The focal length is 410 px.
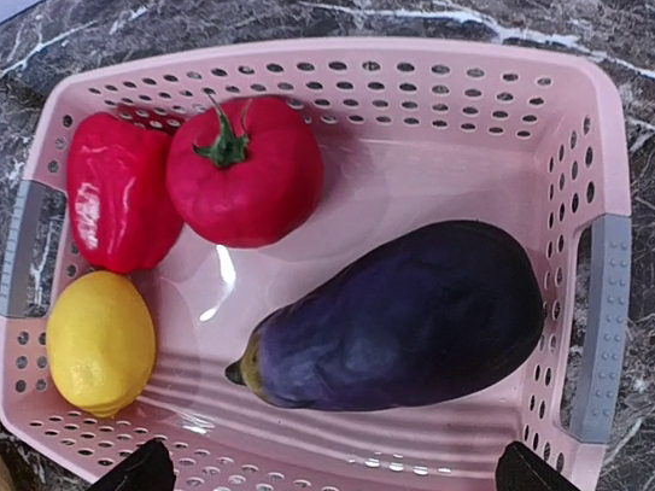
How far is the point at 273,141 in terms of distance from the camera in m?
0.179

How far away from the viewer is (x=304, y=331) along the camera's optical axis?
16.5cm

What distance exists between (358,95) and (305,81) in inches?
1.04

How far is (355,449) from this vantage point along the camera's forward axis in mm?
202

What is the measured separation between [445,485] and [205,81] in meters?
0.243

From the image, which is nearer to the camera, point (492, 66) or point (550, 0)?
point (492, 66)

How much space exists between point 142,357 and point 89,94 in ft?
0.525

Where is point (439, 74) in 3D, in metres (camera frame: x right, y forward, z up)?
(0.047, 0.162, 0.073)

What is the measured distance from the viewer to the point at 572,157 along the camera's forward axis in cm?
15.7

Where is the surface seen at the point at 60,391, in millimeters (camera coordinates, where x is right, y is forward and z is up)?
(-152, 191, -81)

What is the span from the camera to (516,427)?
0.182 meters

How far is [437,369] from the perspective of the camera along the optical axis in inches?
5.46

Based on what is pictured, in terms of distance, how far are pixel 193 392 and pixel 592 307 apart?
0.217m

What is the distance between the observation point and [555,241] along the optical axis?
6.86 inches

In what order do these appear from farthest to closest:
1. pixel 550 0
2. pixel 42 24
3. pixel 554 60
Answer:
pixel 42 24 > pixel 550 0 > pixel 554 60

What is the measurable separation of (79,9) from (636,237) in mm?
539

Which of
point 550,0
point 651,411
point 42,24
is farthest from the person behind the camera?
point 42,24

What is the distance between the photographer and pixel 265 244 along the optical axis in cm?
19.6

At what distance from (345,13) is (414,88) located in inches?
4.86

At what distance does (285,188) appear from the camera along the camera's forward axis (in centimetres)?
17.7

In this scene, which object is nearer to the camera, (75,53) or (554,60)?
(554,60)

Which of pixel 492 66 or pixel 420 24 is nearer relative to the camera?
pixel 492 66

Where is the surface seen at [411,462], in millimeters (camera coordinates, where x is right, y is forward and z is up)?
(44, 193, -114)
